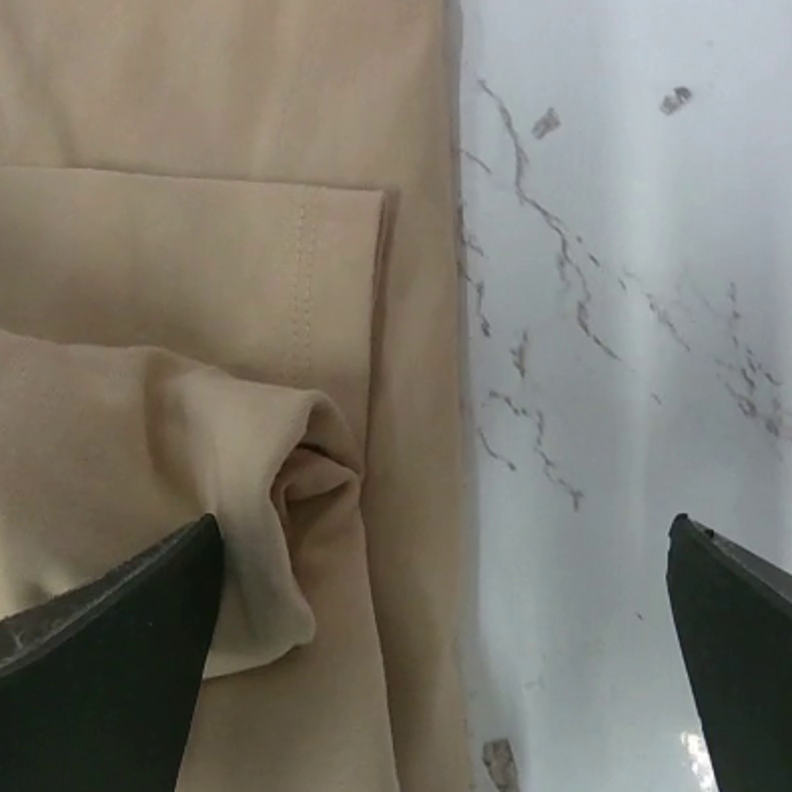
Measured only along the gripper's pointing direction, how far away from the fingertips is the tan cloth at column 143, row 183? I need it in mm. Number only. 81
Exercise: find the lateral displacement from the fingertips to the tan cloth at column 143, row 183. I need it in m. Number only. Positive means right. -0.07
